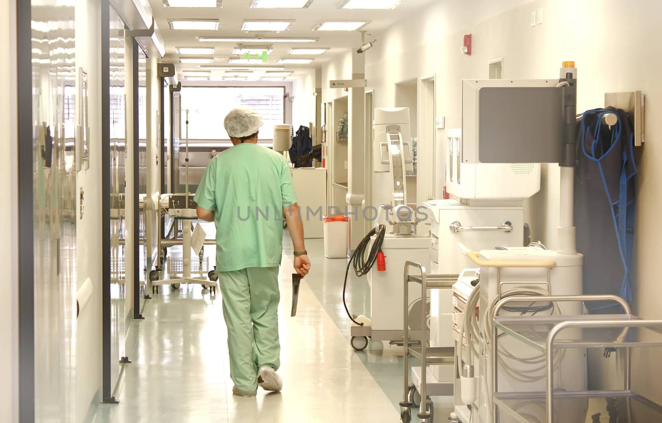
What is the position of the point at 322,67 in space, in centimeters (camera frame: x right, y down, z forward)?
(-17, -282, 1425)

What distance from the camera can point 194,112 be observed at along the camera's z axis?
20672 millimetres

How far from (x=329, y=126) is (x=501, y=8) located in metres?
7.63

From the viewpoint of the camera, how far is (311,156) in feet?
45.9

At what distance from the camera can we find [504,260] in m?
2.92

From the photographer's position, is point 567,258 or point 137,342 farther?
point 137,342

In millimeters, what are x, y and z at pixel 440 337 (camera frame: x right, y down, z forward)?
(599, 688, 4000)

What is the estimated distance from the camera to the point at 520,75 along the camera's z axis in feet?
16.7

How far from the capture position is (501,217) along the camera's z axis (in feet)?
15.4

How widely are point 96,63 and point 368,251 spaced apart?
2369mm

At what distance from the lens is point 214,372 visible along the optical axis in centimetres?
490

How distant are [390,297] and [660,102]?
98.6 inches

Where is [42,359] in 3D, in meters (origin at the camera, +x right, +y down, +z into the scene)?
(-0.83, 0.42, 2.09)

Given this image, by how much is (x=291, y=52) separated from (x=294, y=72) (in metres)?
4.38

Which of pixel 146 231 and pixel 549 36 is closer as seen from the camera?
pixel 549 36

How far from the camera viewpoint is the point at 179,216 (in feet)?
25.5

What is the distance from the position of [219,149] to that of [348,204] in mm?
9974

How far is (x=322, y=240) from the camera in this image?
12117 millimetres

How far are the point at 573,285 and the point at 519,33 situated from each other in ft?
8.75

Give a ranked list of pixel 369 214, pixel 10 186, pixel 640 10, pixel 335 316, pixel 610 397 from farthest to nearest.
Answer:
pixel 369 214 → pixel 335 316 → pixel 640 10 → pixel 610 397 → pixel 10 186

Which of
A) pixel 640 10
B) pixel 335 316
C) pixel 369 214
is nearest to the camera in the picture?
pixel 640 10

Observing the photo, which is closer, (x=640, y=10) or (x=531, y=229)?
(x=640, y=10)

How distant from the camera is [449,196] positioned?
6.02 meters
